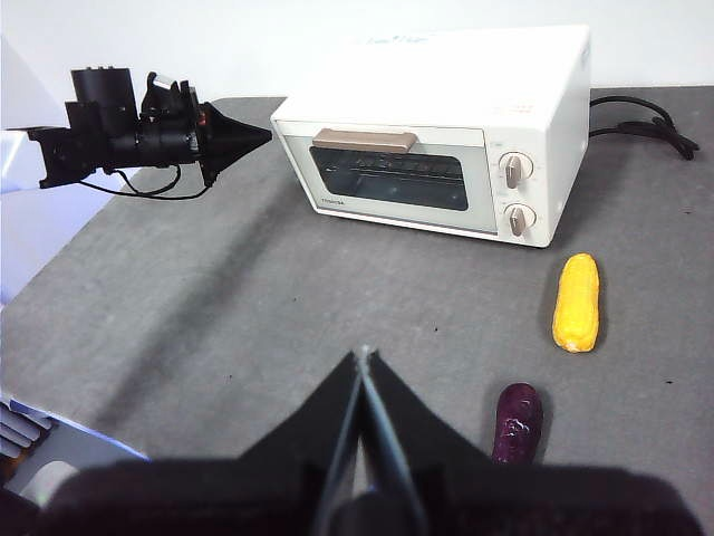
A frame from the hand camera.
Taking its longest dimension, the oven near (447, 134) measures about 41.4 cm.
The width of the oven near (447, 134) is 26.0 cm.
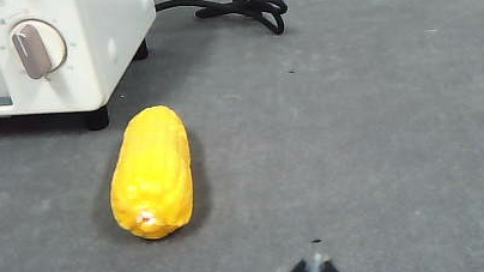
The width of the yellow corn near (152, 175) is 4.5 cm.
